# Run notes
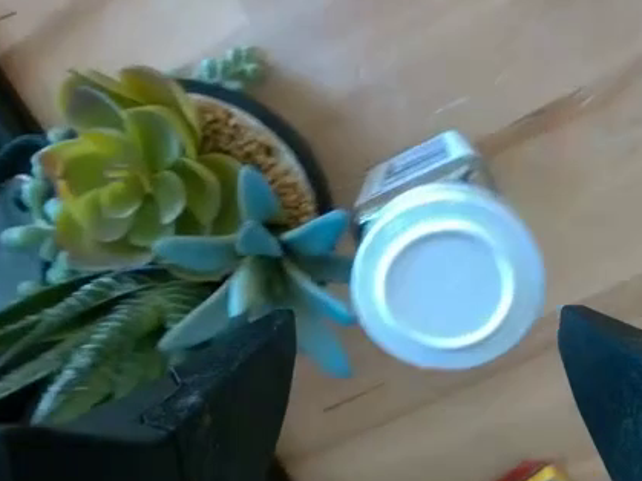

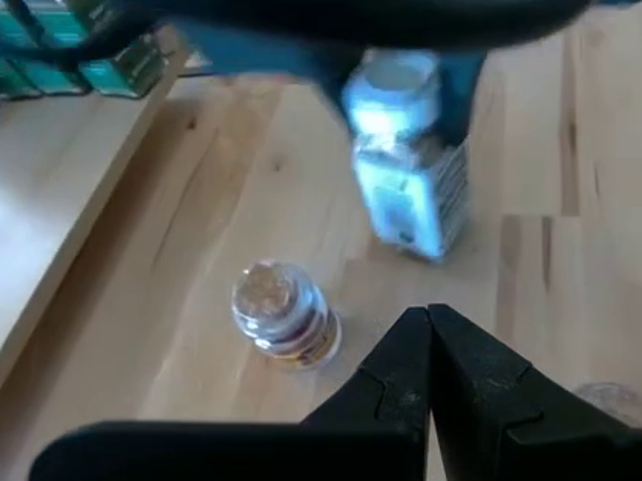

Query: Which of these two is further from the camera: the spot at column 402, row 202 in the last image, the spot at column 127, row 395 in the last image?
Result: the spot at column 127, row 395 in the last image
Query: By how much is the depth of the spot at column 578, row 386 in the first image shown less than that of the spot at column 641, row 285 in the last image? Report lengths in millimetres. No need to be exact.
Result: 139 mm
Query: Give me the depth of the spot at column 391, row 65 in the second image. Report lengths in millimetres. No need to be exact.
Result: 205 mm
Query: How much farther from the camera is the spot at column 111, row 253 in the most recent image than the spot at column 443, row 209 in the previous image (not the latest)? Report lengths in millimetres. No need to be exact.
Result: 247 mm
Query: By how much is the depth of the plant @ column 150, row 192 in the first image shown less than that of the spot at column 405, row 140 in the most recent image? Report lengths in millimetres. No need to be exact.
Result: 53 mm
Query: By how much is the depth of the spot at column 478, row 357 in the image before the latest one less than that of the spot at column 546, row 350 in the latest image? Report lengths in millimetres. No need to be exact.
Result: 112 mm
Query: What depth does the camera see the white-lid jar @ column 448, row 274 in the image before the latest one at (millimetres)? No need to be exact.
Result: 112 mm
